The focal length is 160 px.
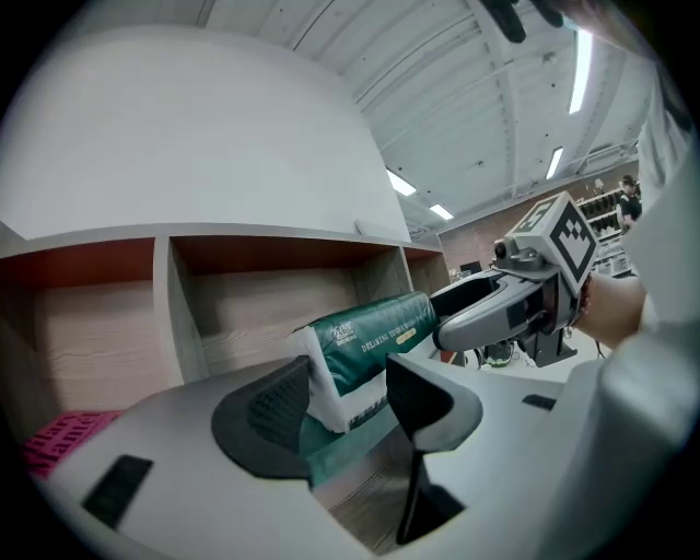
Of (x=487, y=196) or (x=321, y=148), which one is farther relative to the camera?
(x=487, y=196)

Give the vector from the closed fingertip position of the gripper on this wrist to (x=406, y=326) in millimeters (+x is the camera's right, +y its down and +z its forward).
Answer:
(36, -16, 11)

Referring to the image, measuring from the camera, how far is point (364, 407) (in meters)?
0.090

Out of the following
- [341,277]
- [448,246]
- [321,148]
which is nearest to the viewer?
[341,277]

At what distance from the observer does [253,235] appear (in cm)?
13.2

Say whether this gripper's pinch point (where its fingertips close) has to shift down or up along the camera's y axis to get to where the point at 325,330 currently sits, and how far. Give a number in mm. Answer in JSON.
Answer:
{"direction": "up", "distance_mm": 22}

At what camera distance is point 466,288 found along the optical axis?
0.602 ft

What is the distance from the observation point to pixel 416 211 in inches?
144.98

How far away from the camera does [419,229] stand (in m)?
4.662

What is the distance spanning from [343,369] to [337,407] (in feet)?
0.078

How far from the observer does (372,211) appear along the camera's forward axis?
1.633 feet

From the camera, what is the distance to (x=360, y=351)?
98mm

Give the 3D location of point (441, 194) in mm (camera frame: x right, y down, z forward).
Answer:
(1952, -1780, 3027)

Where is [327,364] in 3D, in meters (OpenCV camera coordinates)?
(-0.012, 0.050, 0.088)

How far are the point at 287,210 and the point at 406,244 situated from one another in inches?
9.57

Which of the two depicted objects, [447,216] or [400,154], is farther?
[447,216]

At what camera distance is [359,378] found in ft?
0.308

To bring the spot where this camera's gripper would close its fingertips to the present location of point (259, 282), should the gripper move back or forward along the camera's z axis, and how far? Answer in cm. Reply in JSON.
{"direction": "forward", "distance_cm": 13.5}

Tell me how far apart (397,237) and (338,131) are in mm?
470

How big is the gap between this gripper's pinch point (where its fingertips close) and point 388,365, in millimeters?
25

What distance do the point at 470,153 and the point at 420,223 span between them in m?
2.594

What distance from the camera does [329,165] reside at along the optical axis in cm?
42.2

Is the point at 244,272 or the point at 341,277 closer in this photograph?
the point at 244,272

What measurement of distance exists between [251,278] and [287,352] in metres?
0.183

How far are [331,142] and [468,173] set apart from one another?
3.280 meters

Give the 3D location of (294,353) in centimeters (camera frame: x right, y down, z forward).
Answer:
(-3.5, 4.8, 9.7)

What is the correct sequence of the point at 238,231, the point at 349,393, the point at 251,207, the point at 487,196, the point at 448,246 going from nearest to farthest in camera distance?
the point at 349,393 → the point at 238,231 → the point at 251,207 → the point at 487,196 → the point at 448,246
